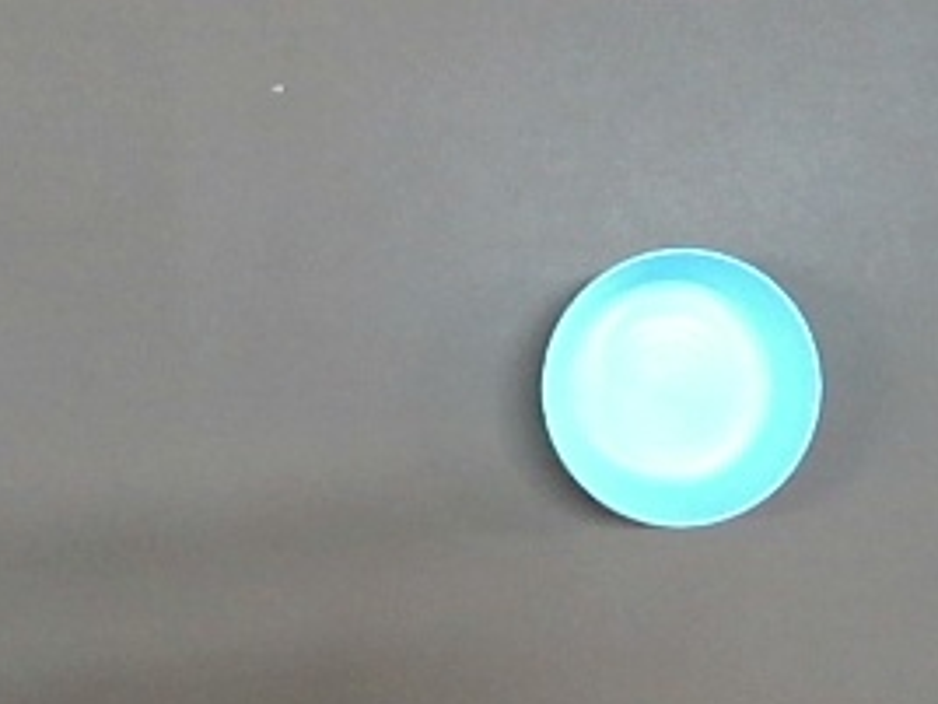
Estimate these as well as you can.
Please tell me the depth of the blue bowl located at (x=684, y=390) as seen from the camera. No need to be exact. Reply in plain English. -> The estimated depth of the blue bowl located at (x=684, y=390) from the camera is 622 mm.
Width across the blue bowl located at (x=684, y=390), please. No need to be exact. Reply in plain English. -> Width-wise, the blue bowl located at (x=684, y=390) comes in at 127 mm.
